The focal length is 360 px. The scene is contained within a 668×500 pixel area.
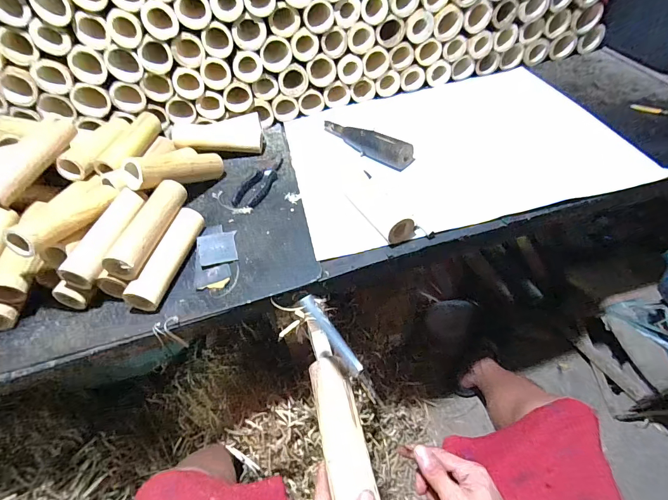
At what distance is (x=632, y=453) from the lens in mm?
837

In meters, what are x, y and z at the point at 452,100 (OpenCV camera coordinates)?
(0.290, -0.364, 0.871)

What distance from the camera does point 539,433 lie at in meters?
0.49

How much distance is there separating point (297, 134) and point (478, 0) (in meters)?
0.49

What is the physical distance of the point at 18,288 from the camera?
52.5 cm

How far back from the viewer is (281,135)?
83.6 cm

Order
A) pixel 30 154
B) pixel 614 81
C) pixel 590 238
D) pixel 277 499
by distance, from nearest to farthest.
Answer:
1. pixel 277 499
2. pixel 30 154
3. pixel 614 81
4. pixel 590 238

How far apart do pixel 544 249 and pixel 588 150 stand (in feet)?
1.53

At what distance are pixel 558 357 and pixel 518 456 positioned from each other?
0.66 m

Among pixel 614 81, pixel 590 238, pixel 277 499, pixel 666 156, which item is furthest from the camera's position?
pixel 590 238

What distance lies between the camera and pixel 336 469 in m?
0.39

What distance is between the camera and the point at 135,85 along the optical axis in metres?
0.73

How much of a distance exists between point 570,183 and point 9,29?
3.557 feet

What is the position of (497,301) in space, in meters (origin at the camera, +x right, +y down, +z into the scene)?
(0.497, 0.157, 1.087)

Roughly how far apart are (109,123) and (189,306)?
18.96 inches

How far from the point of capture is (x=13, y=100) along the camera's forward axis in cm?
69.6

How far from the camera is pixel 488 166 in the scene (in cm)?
83.6

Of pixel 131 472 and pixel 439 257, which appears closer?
pixel 131 472

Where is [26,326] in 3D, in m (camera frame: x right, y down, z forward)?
(-0.483, 0.120, 0.560)

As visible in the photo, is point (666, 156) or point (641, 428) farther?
point (641, 428)

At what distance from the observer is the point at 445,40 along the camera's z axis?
80.9 centimetres

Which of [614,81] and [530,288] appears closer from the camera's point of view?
[614,81]

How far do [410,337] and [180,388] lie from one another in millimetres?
631
